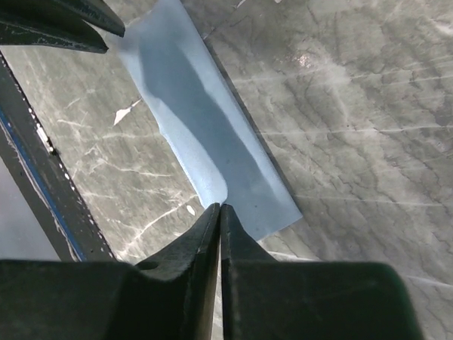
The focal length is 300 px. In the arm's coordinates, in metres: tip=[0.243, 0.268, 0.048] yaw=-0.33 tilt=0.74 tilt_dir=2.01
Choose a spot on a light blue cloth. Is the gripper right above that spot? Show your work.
Light blue cloth: at (223, 160)
Where the gripper would land: (253, 187)
Error right in the picture: about -0.020 m
Error up in the picture: about 0.013 m
Picture right, in the arm's axes = (cos(yaw), sin(yaw)) = (cos(-0.33), sin(-0.33)) = (0.946, -0.324)
Picture up, in the arm's axes = (-sin(yaw), cos(yaw)) = (0.324, 0.946)
Move = error right * picture right + error up * picture up = -0.020 * (0.946, -0.324) + 0.013 * (0.324, 0.946) = (-0.015, 0.019) m
New position = tip + move = (0.243, 0.268) + (-0.015, 0.019) = (0.228, 0.287) m
Distance to move = sqrt((-0.015)^2 + 0.019^2) = 0.024 m
Lined up (within 0.02 m)? 0.024 >= 0.02, so no
